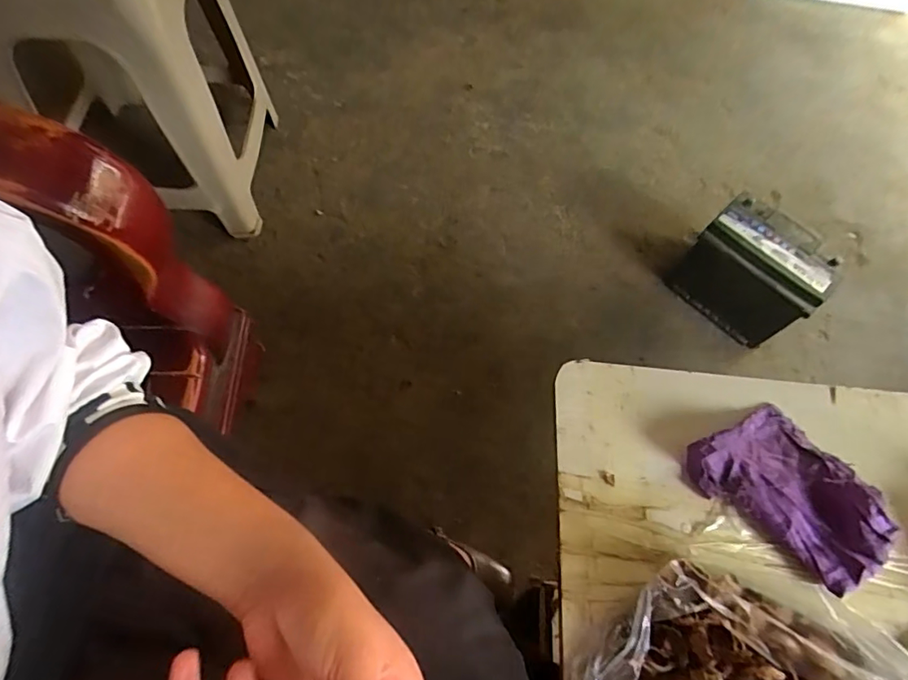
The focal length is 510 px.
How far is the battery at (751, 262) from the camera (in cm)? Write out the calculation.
Edges: (705, 227), (808, 317)
Physical size ~ 26.3 cm
Size in pixels = sqrt((808 - 705)**2 + (317 - 227)**2) = 137 px
Distance from the camera = focal length * physical size / size in pixels = 510 * 26.3 / 137 = 97.9 cm
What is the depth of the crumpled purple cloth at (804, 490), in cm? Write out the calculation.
Edges: (711, 433), (881, 568)
Physical size ~ 18.9 cm
Size in pixels = sqrt((881 - 711)**2 + (568 - 433)**2) = 217 px
Distance from the camera = focal length * physical size / size in pixels = 510 * 18.9 / 217 = 44.4 cm
